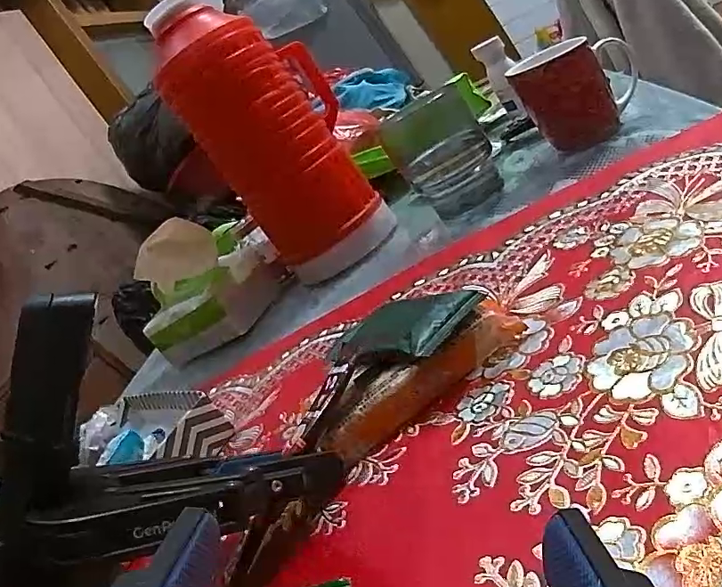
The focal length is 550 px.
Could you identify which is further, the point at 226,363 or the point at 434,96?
the point at 226,363

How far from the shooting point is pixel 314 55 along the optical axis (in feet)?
7.009

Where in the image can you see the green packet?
(412, 322)

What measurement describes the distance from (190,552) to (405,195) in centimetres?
63.6

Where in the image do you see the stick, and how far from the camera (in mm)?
(324, 401), 279 mm

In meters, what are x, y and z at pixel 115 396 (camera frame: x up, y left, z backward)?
(-0.224, 0.570, -1.166)

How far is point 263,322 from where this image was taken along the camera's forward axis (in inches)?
23.97

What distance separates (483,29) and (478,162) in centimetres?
264.1

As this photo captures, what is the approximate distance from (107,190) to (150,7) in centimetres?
149.7

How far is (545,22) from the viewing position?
104.42 inches

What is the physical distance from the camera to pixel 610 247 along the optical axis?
0.290 metres

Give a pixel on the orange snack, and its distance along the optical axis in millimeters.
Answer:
[421, 386], 266 millimeters

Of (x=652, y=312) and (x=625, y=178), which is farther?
(x=625, y=178)

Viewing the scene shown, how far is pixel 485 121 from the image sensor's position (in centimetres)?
73.3

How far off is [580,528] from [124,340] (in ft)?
4.515

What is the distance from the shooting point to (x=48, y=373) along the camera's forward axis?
0.175 metres

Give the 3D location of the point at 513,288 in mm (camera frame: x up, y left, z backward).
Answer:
(4, -90, -319)

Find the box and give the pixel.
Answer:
[189,429]

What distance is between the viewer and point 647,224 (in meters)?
0.284

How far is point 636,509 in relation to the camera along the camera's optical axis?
0.149 metres

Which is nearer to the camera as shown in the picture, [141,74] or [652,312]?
[652,312]
